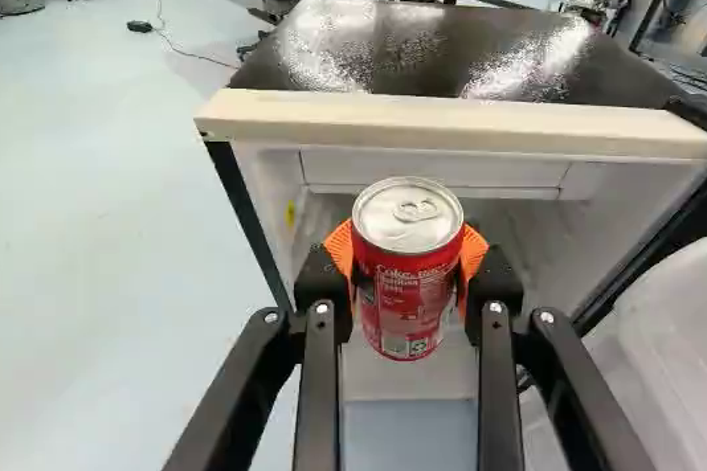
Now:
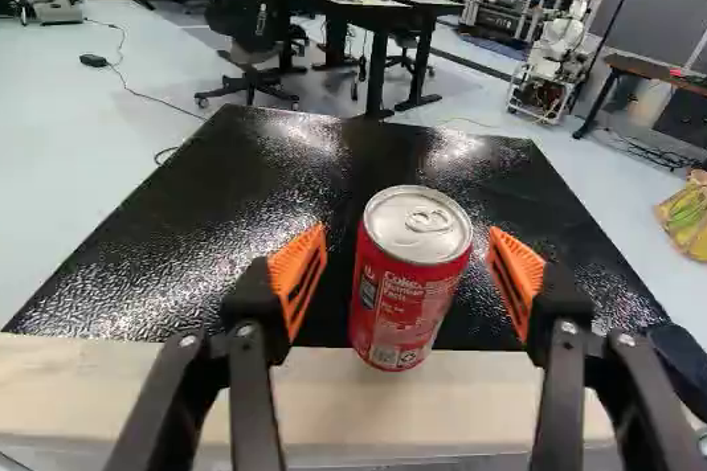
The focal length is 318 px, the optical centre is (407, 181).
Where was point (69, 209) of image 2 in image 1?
[149, 151]
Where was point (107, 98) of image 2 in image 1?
[157, 59]
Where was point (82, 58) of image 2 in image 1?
[129, 25]
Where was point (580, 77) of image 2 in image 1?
[622, 2]
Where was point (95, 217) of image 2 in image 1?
[173, 156]
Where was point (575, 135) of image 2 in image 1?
hidden
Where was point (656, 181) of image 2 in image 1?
hidden
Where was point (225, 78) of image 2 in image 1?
[261, 33]
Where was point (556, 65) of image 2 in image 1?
out of view
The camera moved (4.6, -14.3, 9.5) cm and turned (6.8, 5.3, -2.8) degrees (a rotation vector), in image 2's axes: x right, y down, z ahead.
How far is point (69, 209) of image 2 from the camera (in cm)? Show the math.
In image 1: (149, 151)
Lens distortion: too large to triangulate
Depth by eye ≈ 119.7 cm
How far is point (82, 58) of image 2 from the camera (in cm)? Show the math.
In image 1: (129, 25)
Lens distortion: too large to triangulate
Depth by eye ≈ 228.0 cm
